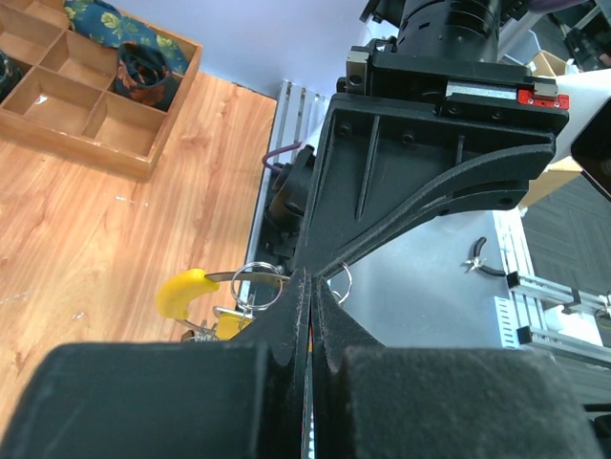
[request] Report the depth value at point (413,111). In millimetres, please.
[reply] 164 mm
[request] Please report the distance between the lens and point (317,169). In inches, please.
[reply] 6.7 in
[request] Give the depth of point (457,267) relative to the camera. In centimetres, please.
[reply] 69.2 cm
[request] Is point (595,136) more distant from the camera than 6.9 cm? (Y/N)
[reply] Y
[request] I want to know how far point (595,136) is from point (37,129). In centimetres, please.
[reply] 54.8 cm
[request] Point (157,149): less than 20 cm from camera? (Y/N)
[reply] N
